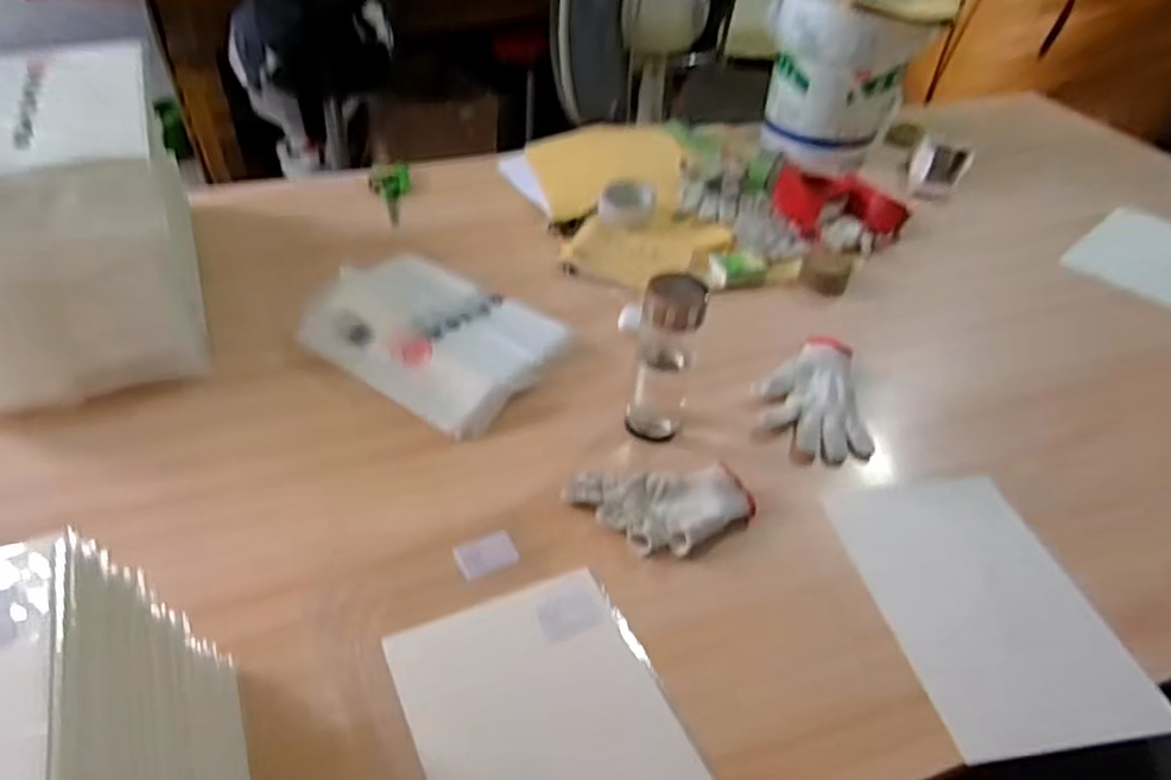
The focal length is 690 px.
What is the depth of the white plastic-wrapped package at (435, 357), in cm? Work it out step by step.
Endpoints: (341, 270), (529, 387)
Actual size ≈ 28.4 cm
Size in the image = √((529 - 341)² + (387 - 270)²) = 221 px
Depth = focal length · actual size / size in the image = 690 · 28.4 / 221 = 88.7 cm
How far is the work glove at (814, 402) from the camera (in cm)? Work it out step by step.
Endpoints: (827, 337), (828, 466)
Actual size ≈ 15.4 cm
Size in the image = √((828 - 827)² + (466 - 337)²) = 129 px
Depth = focal length · actual size / size in the image = 690 · 15.4 / 129 = 82.4 cm
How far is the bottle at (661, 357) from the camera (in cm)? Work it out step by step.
Endpoints: (679, 272), (642, 440)
Actual size ≈ 18.5 cm
Size in the image = √((679 - 642)² + (440 - 272)²) = 172 px
Depth = focal length · actual size / size in the image = 690 · 18.5 / 172 = 74.2 cm
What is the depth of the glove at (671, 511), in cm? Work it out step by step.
Endpoints: (569, 504), (752, 495)
Actual size ≈ 18.6 cm
Size in the image = √((752 - 569)² + (504 - 495)²) = 183 px
Depth = focal length · actual size / size in the image = 690 · 18.6 / 183 = 70.1 cm
